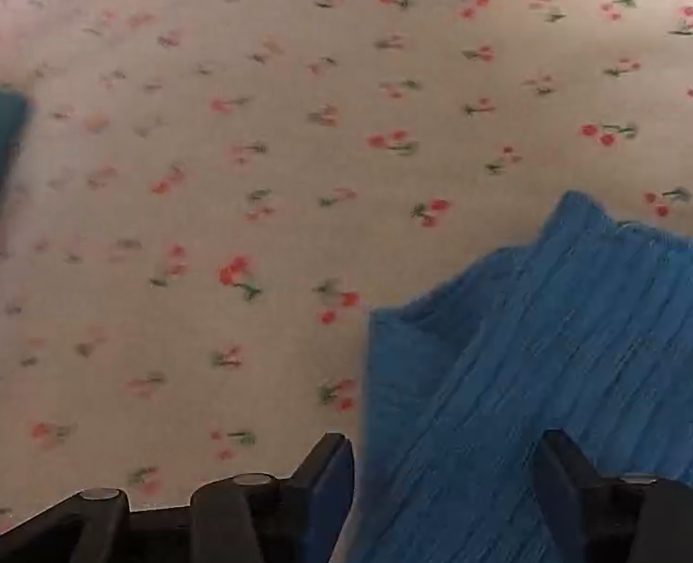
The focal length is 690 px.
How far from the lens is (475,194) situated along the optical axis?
0.231 meters

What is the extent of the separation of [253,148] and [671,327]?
0.573 ft

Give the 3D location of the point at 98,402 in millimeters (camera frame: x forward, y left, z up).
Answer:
(234, 88, -42)

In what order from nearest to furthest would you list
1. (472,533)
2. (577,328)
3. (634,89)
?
1. (472,533)
2. (577,328)
3. (634,89)

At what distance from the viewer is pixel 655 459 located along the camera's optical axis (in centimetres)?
13.5

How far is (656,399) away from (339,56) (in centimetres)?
20.1

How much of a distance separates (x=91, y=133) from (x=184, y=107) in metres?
0.055

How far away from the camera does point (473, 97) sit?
0.259 m

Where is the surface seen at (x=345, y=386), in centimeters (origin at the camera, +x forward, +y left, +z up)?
(21.1, 0.1, -3.2)

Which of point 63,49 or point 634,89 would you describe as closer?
point 634,89

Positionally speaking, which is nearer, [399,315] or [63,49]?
[399,315]

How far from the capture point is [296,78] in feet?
0.952

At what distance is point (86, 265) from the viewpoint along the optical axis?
271mm

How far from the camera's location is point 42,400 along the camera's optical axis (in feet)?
0.799

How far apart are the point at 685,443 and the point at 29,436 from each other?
218 mm

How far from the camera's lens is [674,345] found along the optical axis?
0.533ft

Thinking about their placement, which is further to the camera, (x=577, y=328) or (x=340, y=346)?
(x=340, y=346)

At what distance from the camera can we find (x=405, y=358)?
17.1 centimetres

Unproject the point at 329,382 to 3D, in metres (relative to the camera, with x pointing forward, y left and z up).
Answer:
(0.213, 0.006, -0.031)

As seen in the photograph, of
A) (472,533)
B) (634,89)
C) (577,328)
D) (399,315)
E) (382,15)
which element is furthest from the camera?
(382,15)

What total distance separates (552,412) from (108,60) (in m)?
0.300

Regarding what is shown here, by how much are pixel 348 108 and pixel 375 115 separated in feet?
0.041

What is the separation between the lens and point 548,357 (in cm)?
16.9
